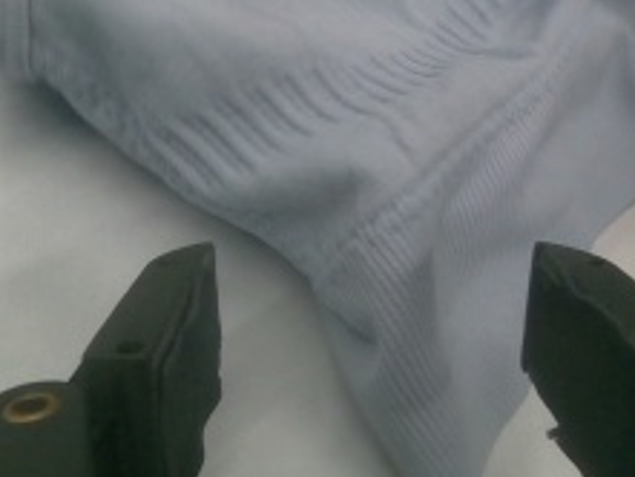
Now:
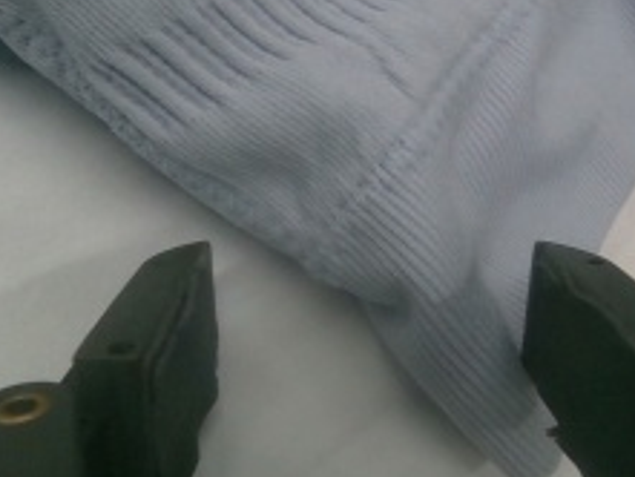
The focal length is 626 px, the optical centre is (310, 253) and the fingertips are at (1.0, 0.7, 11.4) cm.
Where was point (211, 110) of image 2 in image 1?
[244, 173]
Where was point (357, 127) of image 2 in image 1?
[358, 190]
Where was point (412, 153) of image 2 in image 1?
[400, 217]
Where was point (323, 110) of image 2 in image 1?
[335, 177]
